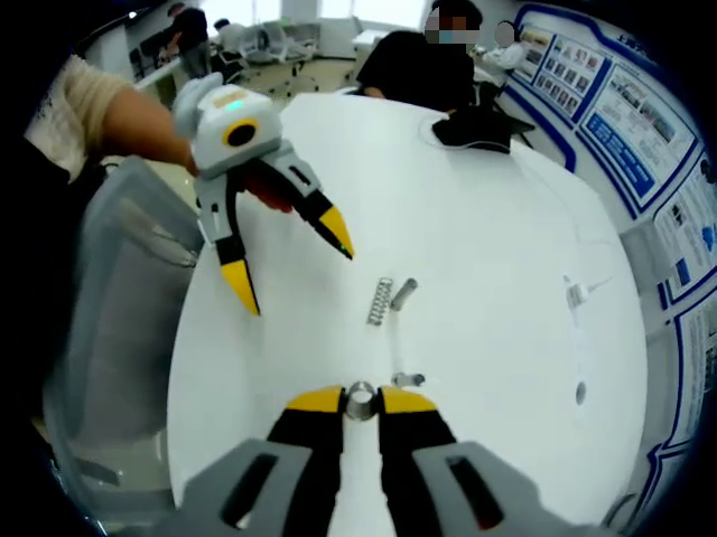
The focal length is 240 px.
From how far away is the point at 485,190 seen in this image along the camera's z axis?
372mm

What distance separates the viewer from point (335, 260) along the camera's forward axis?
272mm

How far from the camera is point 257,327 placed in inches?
8.95

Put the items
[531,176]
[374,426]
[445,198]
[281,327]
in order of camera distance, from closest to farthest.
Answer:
[374,426]
[281,327]
[445,198]
[531,176]

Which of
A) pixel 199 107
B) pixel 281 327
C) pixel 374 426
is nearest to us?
pixel 199 107

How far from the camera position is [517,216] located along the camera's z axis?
35.8cm

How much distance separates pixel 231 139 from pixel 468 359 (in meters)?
0.311

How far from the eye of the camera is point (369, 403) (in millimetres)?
111

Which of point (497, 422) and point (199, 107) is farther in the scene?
point (497, 422)

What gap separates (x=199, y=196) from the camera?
156 mm

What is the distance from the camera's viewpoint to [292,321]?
23.5 centimetres

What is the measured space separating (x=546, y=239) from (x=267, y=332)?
0.484 m

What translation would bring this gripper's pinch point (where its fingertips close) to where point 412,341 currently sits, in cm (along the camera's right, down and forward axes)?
(5.0, 0.7, 11.7)

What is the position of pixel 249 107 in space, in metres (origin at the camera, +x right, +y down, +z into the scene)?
(-0.078, -0.117, 0.117)

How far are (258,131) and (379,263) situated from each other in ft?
0.632

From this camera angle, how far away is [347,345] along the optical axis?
233 mm

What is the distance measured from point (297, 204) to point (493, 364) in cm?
27.9

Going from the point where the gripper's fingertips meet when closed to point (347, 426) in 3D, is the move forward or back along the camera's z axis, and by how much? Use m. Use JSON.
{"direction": "forward", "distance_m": 0.071}

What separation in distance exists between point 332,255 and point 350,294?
0.053m

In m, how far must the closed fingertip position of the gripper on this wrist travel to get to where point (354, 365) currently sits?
0.104

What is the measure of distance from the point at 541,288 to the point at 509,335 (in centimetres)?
11.9

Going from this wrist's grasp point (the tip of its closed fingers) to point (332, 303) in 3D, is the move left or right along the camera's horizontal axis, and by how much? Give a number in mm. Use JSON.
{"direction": "left", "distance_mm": 36}

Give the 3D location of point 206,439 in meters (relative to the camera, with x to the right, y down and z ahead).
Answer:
(-0.165, 0.172, 0.164)

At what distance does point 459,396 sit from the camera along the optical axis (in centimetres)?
22.1

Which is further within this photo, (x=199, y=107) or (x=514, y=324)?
(x=514, y=324)

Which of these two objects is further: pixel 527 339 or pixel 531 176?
pixel 531 176

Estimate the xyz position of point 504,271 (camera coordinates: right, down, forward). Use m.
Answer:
(0.206, -0.009, 0.299)
